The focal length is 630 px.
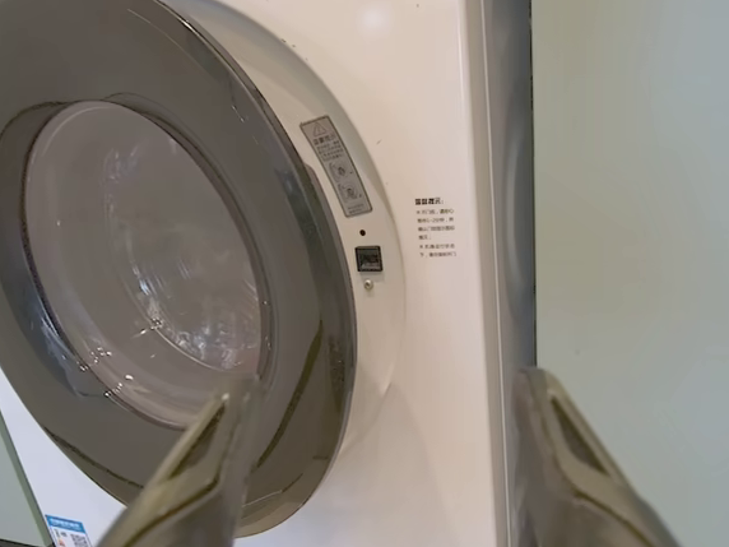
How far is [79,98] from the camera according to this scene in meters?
0.55

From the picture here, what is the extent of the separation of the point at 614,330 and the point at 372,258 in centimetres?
20.5

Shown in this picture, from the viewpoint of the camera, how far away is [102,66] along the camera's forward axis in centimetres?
51.8

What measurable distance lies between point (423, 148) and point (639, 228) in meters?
0.17

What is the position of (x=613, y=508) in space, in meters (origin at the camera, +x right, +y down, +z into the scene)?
(0.033, 0.031, 0.080)

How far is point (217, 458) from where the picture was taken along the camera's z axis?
0.09m

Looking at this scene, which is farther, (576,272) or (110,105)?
(110,105)

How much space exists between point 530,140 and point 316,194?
0.558 ft

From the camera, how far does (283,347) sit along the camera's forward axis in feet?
1.79

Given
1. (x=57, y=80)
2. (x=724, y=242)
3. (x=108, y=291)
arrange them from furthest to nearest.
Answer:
(x=108, y=291), (x=57, y=80), (x=724, y=242)

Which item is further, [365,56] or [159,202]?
[159,202]

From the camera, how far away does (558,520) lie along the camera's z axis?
0.09m

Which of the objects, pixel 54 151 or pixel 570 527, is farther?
pixel 54 151

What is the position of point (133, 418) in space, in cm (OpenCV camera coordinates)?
(-24.9, 15.7, 66.8)

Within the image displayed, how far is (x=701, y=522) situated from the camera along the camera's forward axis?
508 millimetres

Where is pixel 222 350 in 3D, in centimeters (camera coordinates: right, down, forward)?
(-14.5, 7.8, 63.4)

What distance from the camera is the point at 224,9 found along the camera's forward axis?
490 mm

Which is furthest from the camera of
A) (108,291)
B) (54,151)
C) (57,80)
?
(108,291)

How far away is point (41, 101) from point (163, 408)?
32.8 cm

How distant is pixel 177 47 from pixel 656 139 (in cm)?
35.1

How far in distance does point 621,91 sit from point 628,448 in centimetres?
28.7

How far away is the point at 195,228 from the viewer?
0.60 metres

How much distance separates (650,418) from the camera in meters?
0.49
